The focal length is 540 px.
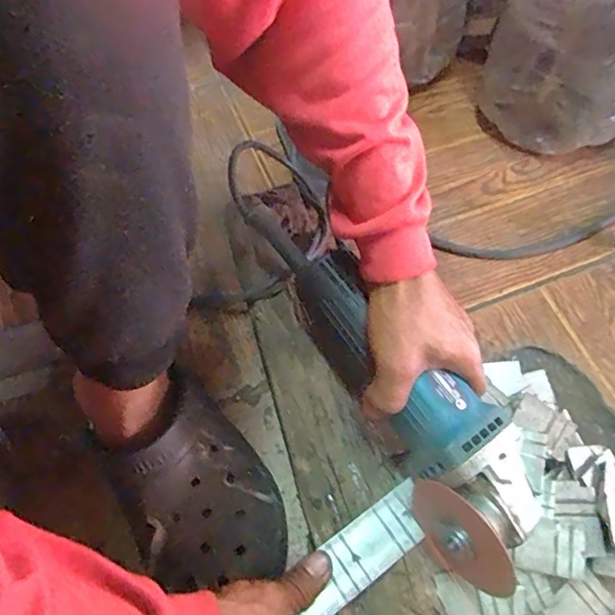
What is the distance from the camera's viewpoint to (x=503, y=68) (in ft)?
1.93

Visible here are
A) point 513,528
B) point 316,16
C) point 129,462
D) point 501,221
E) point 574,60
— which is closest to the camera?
point 316,16

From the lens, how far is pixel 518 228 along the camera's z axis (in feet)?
1.90

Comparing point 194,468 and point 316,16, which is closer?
point 316,16

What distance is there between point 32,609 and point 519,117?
62.8 centimetres

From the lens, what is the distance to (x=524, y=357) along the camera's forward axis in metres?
0.51

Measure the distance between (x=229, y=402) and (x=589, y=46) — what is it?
473 millimetres

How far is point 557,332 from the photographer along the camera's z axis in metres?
0.52

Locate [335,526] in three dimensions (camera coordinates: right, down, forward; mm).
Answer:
(21, 165, 404)

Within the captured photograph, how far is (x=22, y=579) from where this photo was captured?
23.9 centimetres

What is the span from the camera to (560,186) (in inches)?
23.98

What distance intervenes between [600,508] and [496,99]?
1.462ft

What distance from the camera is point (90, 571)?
0.28m

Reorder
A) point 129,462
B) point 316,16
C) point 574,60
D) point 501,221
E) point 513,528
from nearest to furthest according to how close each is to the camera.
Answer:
point 316,16 < point 513,528 < point 129,462 < point 574,60 < point 501,221

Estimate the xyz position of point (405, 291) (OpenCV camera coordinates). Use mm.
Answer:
(65, -10, 353)

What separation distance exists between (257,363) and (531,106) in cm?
41.3

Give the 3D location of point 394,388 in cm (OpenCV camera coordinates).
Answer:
(5.8, 5.4, 35.3)

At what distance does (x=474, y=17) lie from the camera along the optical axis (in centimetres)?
63.6

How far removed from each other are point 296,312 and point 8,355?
27.2 cm

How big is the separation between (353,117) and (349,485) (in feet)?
0.88

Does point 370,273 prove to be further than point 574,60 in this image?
No

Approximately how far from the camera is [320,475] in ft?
1.38

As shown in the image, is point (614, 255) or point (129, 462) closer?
point (129, 462)
